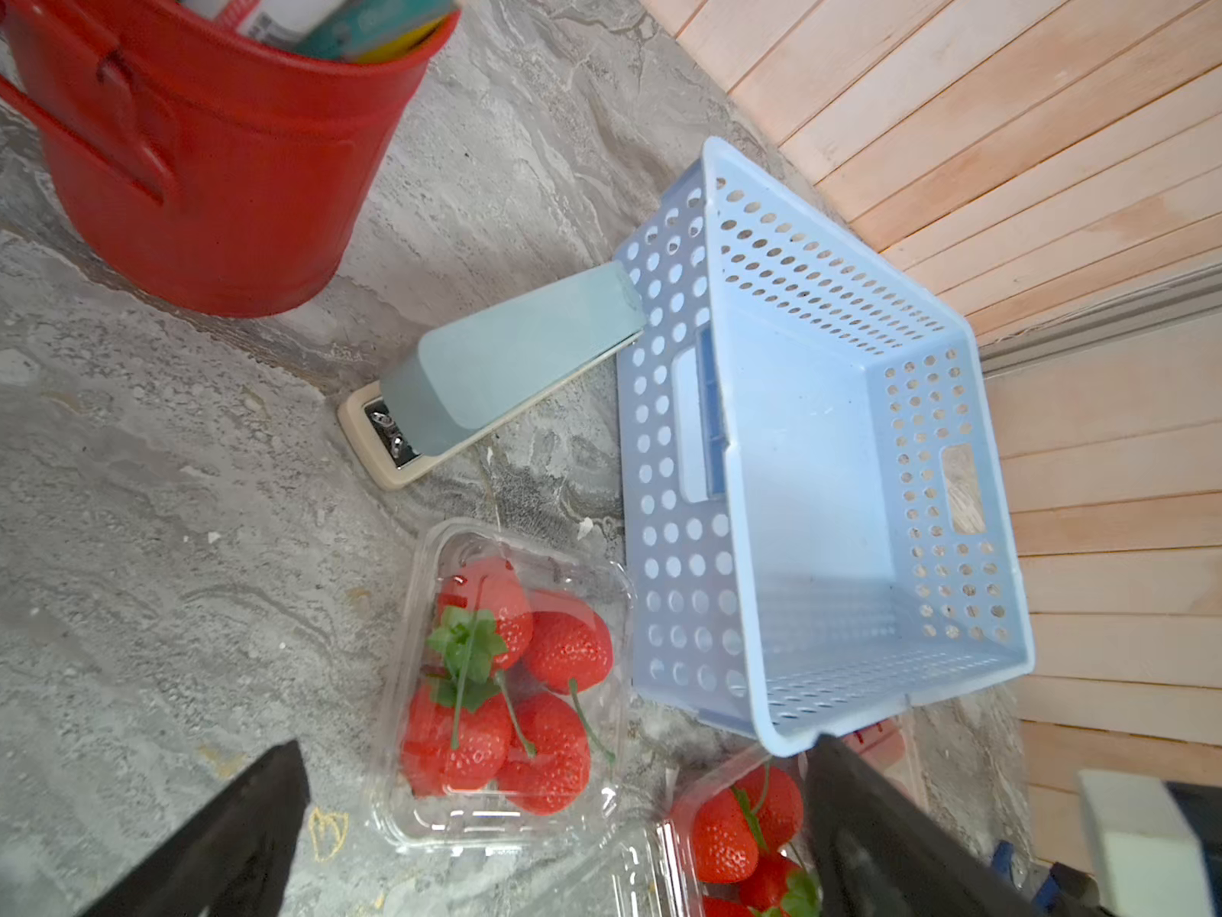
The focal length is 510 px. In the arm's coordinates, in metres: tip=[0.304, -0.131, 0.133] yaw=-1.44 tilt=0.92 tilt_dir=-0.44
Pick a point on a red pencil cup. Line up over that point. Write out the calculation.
Red pencil cup: at (205, 183)
Spot straight below the gripper: (367, 690)
Error right in the picture ≈ -0.070 m
Error up in the picture ≈ 0.118 m
Picture right, in the arm's axes = (cos(yaw), sin(yaw)) = (cos(-1.44), sin(-1.44)) = (0.130, -0.991)
Picture up, in the arm's axes = (-sin(yaw), cos(yaw)) = (0.991, 0.130)
Move = error right × picture right + error up × picture up = -0.070 × (0.130, -0.991) + 0.118 × (0.991, 0.130) = (0.108, 0.085) m
Target = tip + move = (0.304, -0.131) + (0.108, 0.085) = (0.412, -0.046) m
Distance to move = √(0.108² + 0.085²) = 0.137 m
Lined up before moving (within 0.02 m)? 0.137 ≥ 0.02, so no
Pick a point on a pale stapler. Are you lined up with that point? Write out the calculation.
Pale stapler: at (507, 364)
Spot straight below the gripper: (367, 690)
Error right in the picture ≈ 0.020 m
Error up in the picture ≈ 0.102 m
Picture right, in the arm's axes = (cos(yaw), sin(yaw)) = (cos(-1.44), sin(-1.44)) = (0.130, -0.991)
Picture up, in the arm's axes = (-sin(yaw), cos(yaw)) = (0.991, 0.130)
Move = error right × picture right + error up × picture up = 0.020 × (0.130, -0.991) + 0.102 × (0.991, 0.130) = (0.104, -0.007) m
Target = tip + move = (0.304, -0.131) + (0.104, -0.007) = (0.408, -0.138) m
Distance to move = √(0.104² + (-0.007)²) = 0.104 m
Lined up (within 0.02 m)? 0.104 ≥ 0.02, so no
